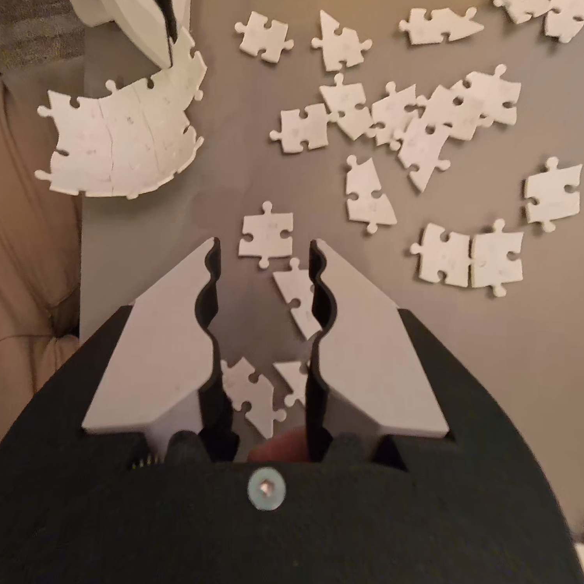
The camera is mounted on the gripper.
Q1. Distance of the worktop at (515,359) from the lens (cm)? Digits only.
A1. 17.4

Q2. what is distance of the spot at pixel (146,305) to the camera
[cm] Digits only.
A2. 8.9

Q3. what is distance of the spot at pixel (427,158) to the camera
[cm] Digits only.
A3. 18.3

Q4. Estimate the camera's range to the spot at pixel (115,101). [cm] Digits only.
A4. 17.8

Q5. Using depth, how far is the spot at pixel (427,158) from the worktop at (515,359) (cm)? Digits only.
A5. 11.7

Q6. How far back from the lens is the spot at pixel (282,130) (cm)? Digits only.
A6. 18.4

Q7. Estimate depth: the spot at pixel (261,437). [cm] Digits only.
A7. 16.9

